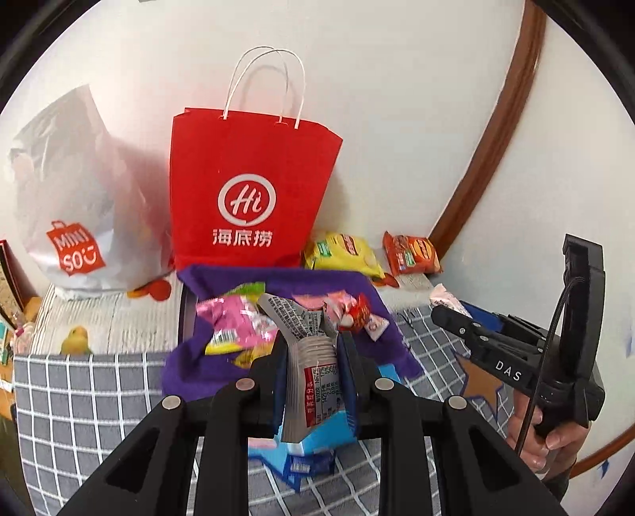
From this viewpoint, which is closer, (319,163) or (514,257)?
(319,163)

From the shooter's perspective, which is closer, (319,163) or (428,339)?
(319,163)

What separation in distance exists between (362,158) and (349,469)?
1.764ft

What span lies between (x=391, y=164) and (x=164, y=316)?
0.533m

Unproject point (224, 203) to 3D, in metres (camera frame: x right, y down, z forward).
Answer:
(-0.126, -0.103, 0.321)

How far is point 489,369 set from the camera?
0.122 m

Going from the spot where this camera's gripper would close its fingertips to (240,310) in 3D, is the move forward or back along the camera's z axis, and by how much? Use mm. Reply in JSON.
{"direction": "forward", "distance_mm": 159}

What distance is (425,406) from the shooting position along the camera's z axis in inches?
2.59

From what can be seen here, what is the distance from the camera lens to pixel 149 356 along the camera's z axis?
10.18 inches

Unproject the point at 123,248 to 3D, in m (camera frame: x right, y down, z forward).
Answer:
(-0.266, -0.038, 0.266)

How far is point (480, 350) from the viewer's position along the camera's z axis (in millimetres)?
129

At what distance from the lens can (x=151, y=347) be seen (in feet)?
0.916

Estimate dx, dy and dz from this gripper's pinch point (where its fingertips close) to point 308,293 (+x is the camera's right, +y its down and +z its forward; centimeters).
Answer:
(-0.9, -0.3, 31.3)

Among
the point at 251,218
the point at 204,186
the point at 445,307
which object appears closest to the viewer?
the point at 445,307

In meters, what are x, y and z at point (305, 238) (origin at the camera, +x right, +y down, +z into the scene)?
(-0.013, -0.063, 0.407)

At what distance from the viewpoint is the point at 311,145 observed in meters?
0.295

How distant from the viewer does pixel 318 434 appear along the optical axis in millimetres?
219

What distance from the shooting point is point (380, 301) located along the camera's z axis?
0.448 metres

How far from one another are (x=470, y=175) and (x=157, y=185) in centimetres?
75.1

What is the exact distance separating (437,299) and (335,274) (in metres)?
0.272

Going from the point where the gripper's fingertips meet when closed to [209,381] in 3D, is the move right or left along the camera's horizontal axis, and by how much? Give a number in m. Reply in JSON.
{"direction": "left", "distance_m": 0.121}

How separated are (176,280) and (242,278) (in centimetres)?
12.3

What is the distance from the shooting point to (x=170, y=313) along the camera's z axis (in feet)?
1.083

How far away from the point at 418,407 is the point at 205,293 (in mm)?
346

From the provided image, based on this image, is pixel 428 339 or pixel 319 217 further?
pixel 319 217

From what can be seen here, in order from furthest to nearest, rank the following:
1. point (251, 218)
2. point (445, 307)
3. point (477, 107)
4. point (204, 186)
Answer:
1. point (477, 107)
2. point (251, 218)
3. point (204, 186)
4. point (445, 307)

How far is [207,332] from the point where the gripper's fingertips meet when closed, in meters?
0.239
